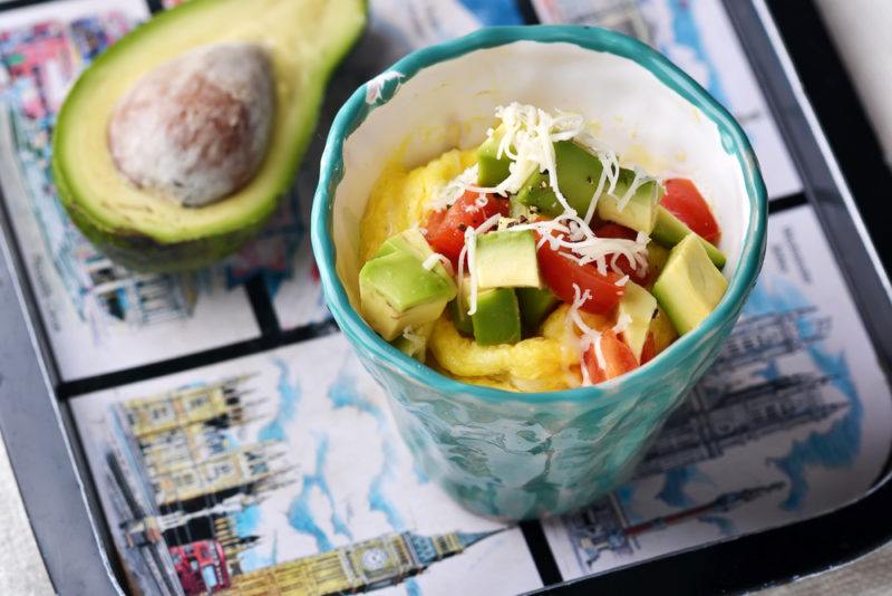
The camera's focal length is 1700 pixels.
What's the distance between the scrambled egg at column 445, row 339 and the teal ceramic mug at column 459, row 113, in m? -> 0.063 m
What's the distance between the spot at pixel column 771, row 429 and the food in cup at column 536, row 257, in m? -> 0.114 m
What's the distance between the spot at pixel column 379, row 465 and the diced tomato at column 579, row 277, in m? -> 0.104 m
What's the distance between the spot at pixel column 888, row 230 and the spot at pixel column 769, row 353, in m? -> 0.046 m
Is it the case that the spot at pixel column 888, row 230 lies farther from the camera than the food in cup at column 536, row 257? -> yes
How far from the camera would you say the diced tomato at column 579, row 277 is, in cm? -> 35.2 cm
